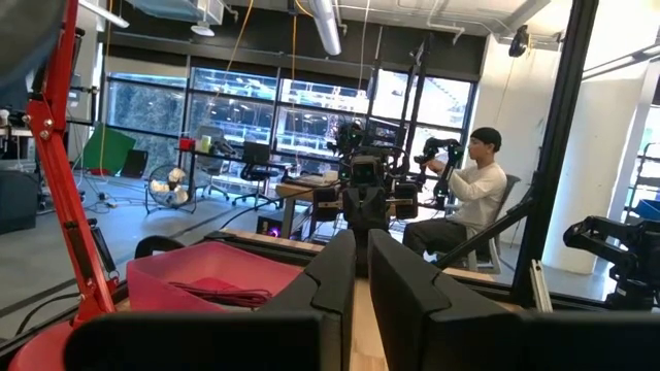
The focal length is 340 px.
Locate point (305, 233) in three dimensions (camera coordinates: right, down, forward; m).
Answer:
(-0.243, 0.409, 3.067)

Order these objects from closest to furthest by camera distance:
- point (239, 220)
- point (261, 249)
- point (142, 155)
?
point (261, 249) < point (239, 220) < point (142, 155)

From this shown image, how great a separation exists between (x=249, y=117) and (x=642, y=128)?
501.4 centimetres

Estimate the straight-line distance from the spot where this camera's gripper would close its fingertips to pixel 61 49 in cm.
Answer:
43.5

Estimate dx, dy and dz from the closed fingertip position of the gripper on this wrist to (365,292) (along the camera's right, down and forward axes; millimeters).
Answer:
(58, 192, 571)

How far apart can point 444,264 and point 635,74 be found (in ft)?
14.29

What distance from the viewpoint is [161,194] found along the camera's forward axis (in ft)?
13.87

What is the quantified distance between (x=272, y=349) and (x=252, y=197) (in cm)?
507.5

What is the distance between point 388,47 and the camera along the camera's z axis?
191.36 inches

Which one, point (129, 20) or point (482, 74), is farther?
point (129, 20)

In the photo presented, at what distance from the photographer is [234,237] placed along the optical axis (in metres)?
0.85

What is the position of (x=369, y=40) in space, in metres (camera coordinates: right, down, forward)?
(0.547, -2.166, 4.865)

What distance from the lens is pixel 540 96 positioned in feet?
14.32

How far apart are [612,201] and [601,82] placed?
1.35m

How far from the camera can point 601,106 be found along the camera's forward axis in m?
3.72

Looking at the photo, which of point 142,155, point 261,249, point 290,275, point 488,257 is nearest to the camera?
point 290,275

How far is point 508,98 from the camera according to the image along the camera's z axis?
4.48 metres

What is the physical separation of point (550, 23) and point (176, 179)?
5.04 metres

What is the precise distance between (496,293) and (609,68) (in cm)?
401.5

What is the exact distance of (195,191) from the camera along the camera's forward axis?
4490 millimetres

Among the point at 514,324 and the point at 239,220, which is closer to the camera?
the point at 514,324

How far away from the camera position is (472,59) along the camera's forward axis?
4.79m

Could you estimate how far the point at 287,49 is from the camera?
4.97 meters

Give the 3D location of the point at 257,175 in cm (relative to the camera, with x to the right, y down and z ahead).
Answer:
(-105.6, -18.4, 470.9)

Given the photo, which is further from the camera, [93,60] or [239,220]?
[93,60]

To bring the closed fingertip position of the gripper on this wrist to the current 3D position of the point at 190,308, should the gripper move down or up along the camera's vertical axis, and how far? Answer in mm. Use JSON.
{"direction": "down", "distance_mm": 136}

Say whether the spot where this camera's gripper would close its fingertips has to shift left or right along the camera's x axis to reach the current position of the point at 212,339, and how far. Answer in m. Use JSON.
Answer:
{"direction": "left", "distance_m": 0.023}
